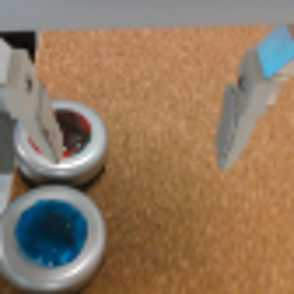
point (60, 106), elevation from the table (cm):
3.8
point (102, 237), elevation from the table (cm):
3.8
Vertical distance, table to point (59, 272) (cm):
3.8
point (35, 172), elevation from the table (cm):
3.0
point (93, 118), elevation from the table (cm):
3.7
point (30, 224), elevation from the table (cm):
4.3
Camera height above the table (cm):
26.9
